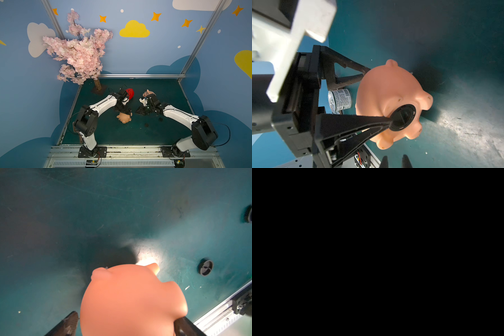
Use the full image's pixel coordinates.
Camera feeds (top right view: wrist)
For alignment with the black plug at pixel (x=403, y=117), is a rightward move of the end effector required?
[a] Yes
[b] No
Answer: [a] Yes
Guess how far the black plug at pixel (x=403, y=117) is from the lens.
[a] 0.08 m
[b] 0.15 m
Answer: [b] 0.15 m
